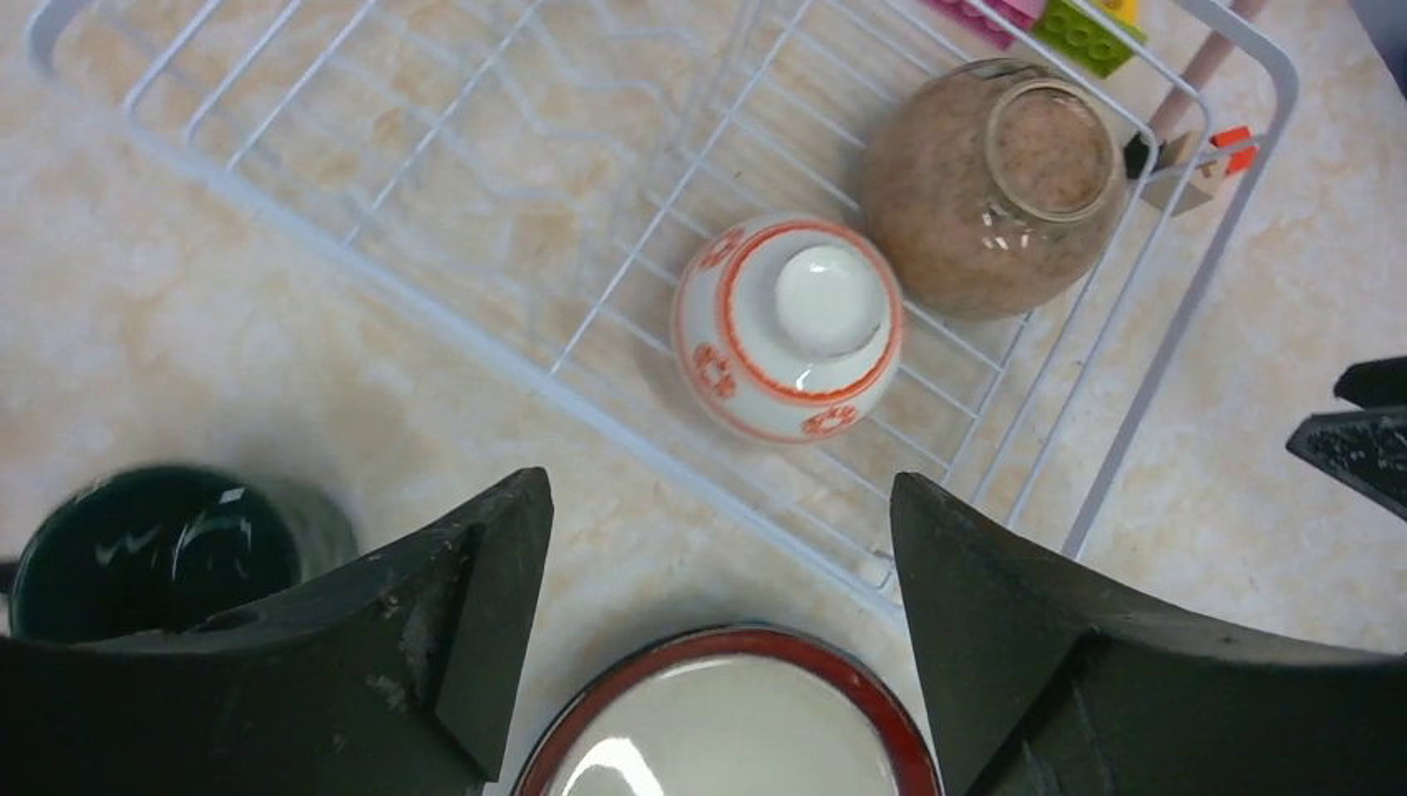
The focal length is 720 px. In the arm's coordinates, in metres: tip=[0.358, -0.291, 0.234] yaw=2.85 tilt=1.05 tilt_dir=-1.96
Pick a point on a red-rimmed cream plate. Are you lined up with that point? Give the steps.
Red-rimmed cream plate: pixel (735, 712)
Where the gripper would land if lowered straight down: (641, 509)
Gap right in the picture ≈ 0.043 m
Gap up in the picture ≈ -0.092 m
Picture right, in the arm's axes = (cos(yaw), sin(yaw)) = (cos(2.85), sin(2.85)) = (-0.958, 0.287)
Picture up, in the arm's axes = (-sin(yaw), cos(yaw)) = (-0.287, -0.958)
Move = gap right · picture right + gap up · picture up = 0.043 · (-0.958, 0.287) + (-0.092) · (-0.287, -0.958) = (-0.015, 0.100) m
Target = tip + move = (0.358, -0.291) + (-0.015, 0.100) = (0.343, -0.191) m
Distance to move = √((-0.015)² + 0.100²) = 0.101 m
Lined up (within 0.02 m)? 0.101 ≥ 0.02, so no
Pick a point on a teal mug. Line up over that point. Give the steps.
Teal mug: pixel (178, 539)
Where the gripper would land if lowered straight down: (641, 509)
Gap right in the picture ≈ -0.199 m
Gap up in the picture ≈ -0.015 m
Picture right, in the arm's axes = (cos(yaw), sin(yaw)) = (cos(2.85), sin(2.85)) = (-0.958, 0.287)
Picture up, in the arm's axes = (-sin(yaw), cos(yaw)) = (-0.287, -0.958)
Move = gap right · picture right + gap up · picture up = -0.199 · (-0.958, 0.287) + (-0.015) · (-0.287, -0.958) = (0.195, -0.043) m
Target = tip + move = (0.358, -0.291) + (0.195, -0.043) = (0.553, -0.334) m
Distance to move = √(0.195² + (-0.043)²) = 0.200 m
Lined up before the move (within 0.02 m)? 0.200 ≥ 0.02, so no
